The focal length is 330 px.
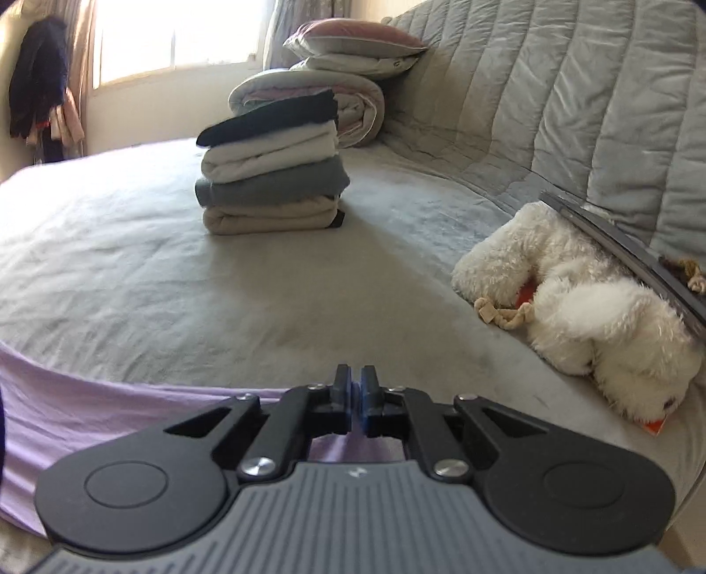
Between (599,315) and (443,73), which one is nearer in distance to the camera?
(599,315)

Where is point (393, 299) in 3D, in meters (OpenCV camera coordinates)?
(0.036, 0.006, 0.310)

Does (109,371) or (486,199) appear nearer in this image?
(109,371)

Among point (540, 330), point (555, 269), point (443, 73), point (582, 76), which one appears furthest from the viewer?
point (443, 73)

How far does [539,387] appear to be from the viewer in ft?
0.725

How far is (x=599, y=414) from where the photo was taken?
0.639 feet

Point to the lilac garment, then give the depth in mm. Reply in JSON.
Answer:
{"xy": [110, 405], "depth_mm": 173}

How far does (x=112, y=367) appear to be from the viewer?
0.672ft

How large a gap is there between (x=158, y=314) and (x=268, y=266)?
13.2 cm

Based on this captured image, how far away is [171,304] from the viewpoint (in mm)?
280

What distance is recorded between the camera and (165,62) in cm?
177.6

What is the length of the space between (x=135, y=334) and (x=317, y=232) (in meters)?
0.265

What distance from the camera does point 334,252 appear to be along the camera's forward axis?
0.386m

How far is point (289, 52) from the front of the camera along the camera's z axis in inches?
72.81

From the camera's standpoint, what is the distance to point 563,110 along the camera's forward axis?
41.8 centimetres

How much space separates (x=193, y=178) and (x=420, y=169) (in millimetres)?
526

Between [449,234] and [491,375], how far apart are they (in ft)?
0.843

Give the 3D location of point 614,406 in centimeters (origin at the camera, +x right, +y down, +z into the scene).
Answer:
(21.5, 9.4, 19.8)
